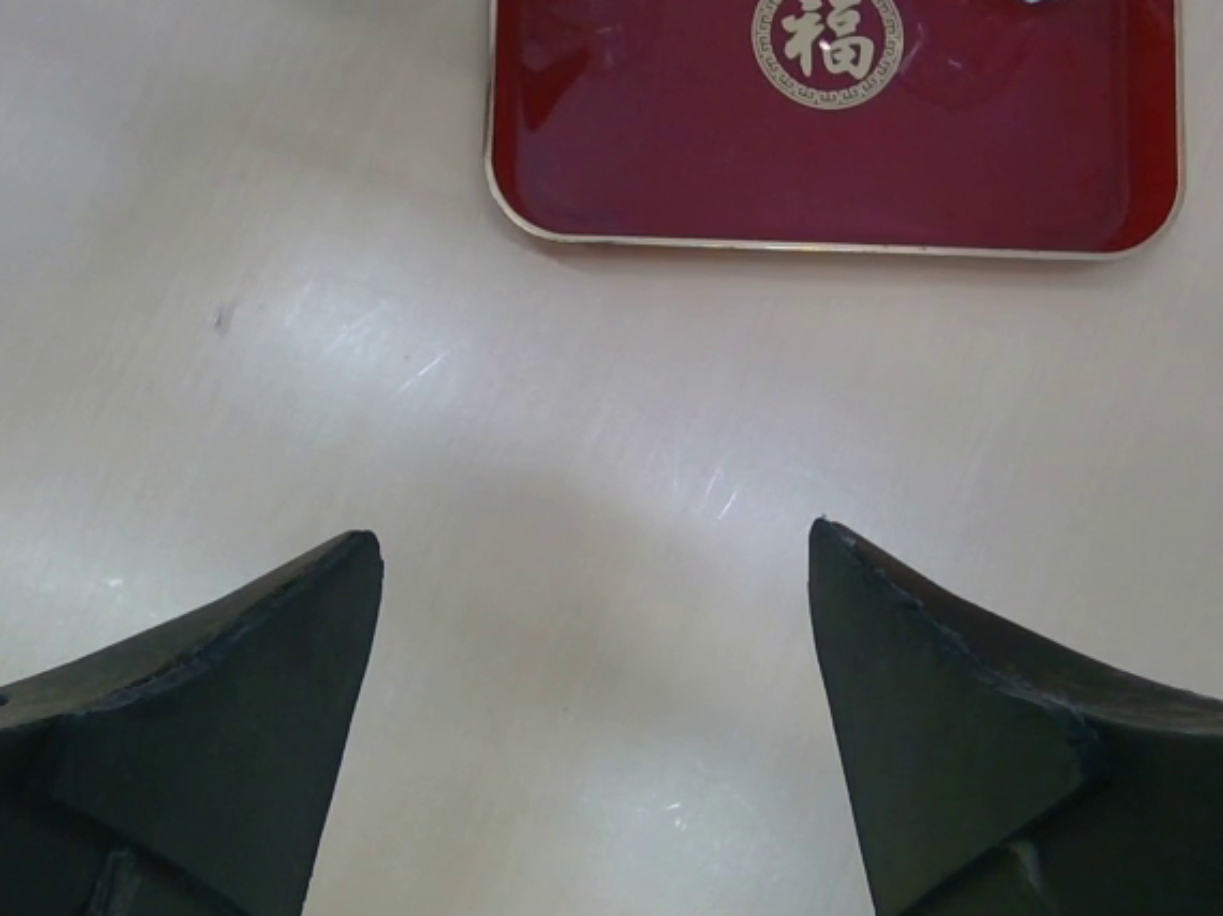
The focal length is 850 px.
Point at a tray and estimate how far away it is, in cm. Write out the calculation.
Location: (962, 155)
Edges: (490, 87), (1179, 87)
Span in pixels = 1179 - 490 = 689 px
True span ≈ 23.7 cm
Depth = focal length · true span / span in pixels = 850 · 23.7 / 689 = 29.2 cm
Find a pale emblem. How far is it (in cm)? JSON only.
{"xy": [827, 35], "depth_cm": 30.3}
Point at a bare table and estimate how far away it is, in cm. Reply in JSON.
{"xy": [256, 239], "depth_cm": 29.7}
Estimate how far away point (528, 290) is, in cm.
29.7
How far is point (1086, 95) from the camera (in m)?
0.303
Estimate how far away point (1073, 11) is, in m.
0.305
